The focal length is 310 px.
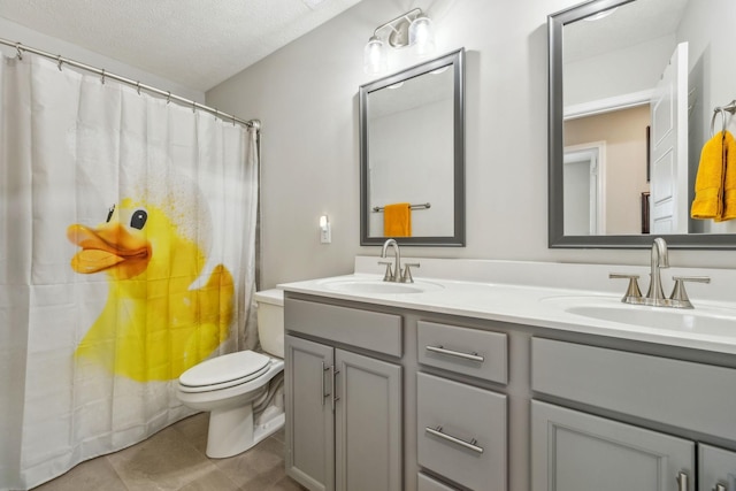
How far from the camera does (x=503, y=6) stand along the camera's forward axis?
1311mm

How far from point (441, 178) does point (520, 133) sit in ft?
1.22

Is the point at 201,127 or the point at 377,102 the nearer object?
the point at 377,102

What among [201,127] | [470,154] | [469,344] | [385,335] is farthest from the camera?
[201,127]

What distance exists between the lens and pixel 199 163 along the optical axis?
1980 mm

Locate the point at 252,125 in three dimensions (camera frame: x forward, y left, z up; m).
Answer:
(2.26, 0.83, 0.86)

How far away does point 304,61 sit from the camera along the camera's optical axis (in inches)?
78.3

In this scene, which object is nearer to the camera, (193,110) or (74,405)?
(74,405)

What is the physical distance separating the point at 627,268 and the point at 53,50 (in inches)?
126

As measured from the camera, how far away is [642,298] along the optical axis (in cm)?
95

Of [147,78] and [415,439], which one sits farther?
[147,78]

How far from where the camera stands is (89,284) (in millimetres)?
1547

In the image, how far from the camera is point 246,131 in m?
2.26

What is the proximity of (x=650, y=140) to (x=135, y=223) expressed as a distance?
91.5 inches

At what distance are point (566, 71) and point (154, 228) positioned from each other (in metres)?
2.12

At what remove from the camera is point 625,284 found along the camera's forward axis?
3.50ft

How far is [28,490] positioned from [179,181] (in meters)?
1.58

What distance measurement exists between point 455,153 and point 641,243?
29.7 inches

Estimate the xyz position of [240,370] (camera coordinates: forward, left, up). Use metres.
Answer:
(1.58, 0.64, -0.63)

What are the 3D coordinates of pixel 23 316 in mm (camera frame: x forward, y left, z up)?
(1383, 1519, -314)

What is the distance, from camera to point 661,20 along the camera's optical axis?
1.03 metres

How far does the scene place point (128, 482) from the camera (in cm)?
140

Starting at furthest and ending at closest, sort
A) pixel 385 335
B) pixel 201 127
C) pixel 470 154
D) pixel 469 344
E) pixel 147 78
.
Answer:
pixel 147 78 > pixel 201 127 > pixel 470 154 > pixel 385 335 > pixel 469 344
